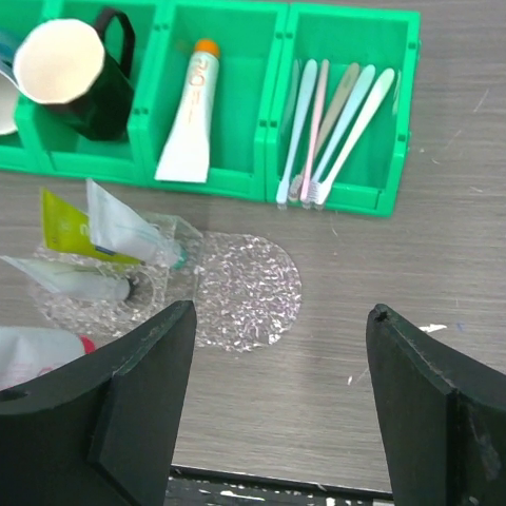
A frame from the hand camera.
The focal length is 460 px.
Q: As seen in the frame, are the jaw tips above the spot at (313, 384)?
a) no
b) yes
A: b
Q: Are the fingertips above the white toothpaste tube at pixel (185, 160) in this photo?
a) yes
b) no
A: b
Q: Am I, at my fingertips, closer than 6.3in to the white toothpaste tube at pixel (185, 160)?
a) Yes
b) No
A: b
